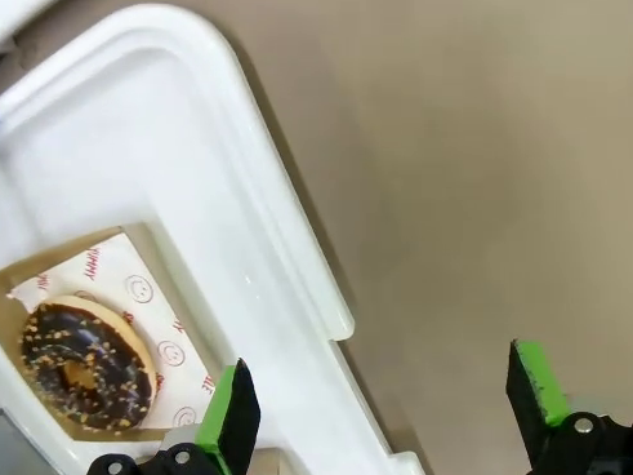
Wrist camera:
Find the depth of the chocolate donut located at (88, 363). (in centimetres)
Somewhere near 24.1 centimetres.
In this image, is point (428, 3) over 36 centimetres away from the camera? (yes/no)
no
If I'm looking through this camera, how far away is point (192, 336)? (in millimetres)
Maybe 251 millimetres.
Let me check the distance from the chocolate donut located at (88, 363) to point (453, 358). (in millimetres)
About 210 millimetres, straight-line.
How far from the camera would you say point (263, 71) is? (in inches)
That's 8.0 inches.
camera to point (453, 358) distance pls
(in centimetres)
The depth is 25.3 centimetres.
